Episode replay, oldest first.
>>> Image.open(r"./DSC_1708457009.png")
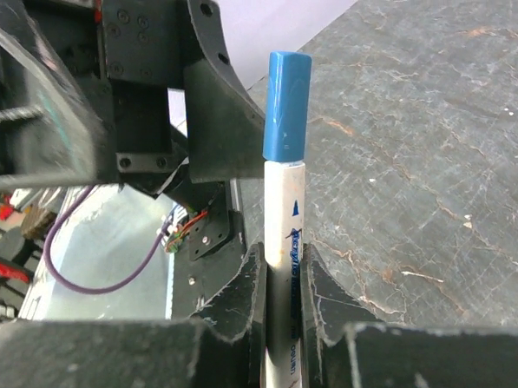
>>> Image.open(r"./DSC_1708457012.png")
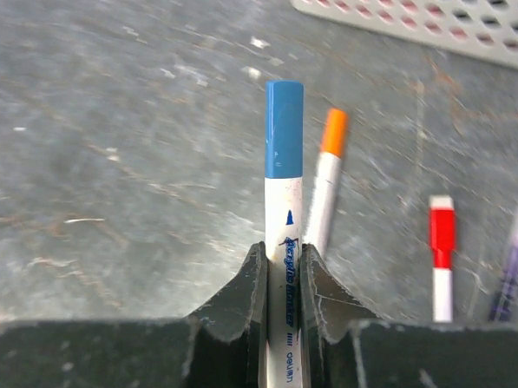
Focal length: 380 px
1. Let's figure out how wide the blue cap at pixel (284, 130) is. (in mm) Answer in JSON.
{"result_mm": 12}
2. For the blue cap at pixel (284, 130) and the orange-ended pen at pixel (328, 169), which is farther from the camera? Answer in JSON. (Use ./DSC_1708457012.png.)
{"result": "orange-ended pen"}
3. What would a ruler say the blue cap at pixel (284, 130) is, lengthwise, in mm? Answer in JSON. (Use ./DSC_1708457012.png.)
{"result_mm": 30}
